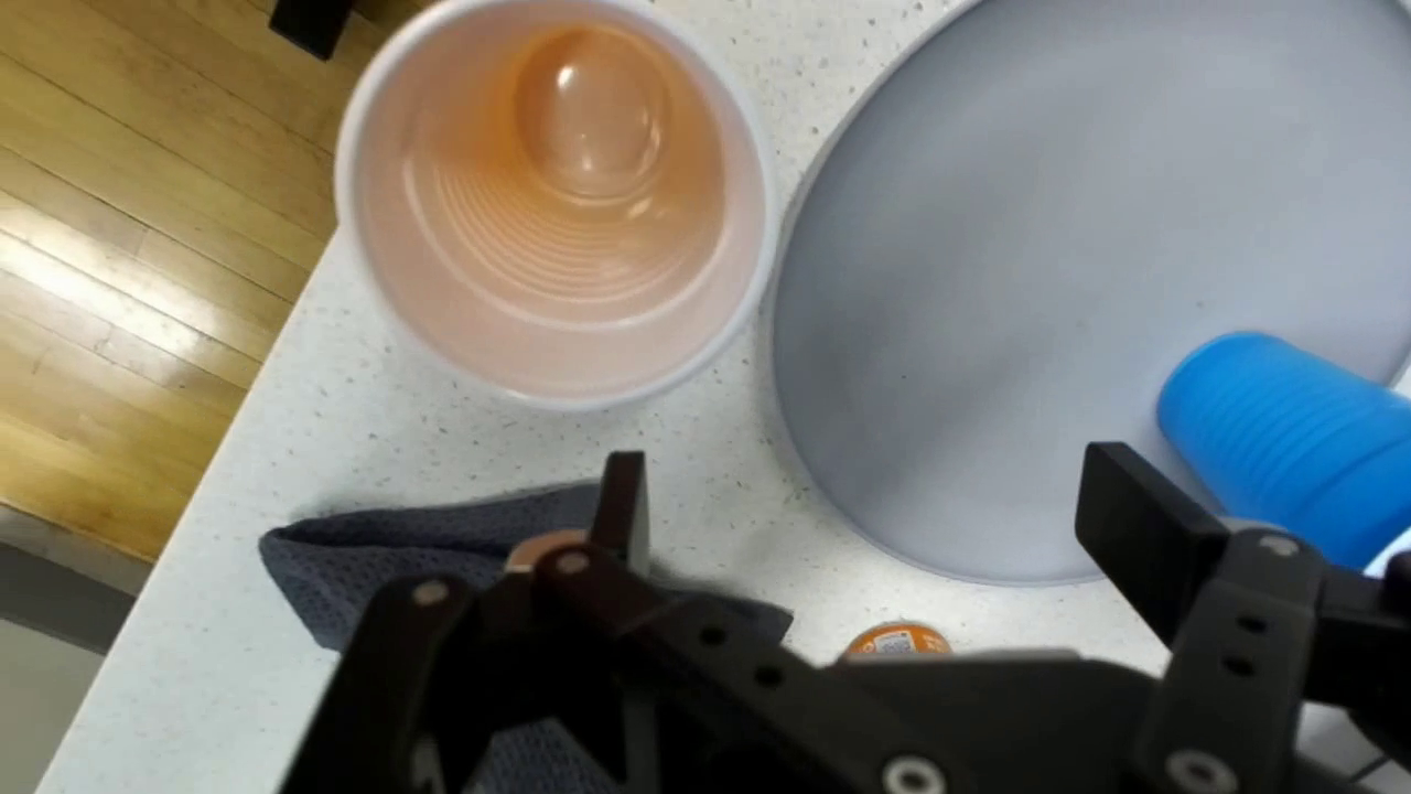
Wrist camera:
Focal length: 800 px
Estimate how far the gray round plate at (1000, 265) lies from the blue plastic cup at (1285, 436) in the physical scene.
Around 4 inches.
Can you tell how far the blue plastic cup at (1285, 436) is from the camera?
Around 11 inches.
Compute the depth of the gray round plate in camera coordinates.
Around 12 inches.
